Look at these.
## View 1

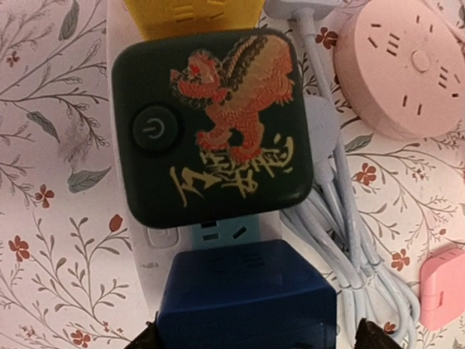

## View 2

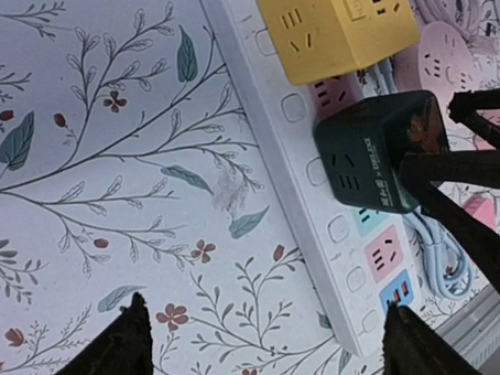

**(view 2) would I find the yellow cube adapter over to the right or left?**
Right.

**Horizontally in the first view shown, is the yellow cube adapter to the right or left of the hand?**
Left.

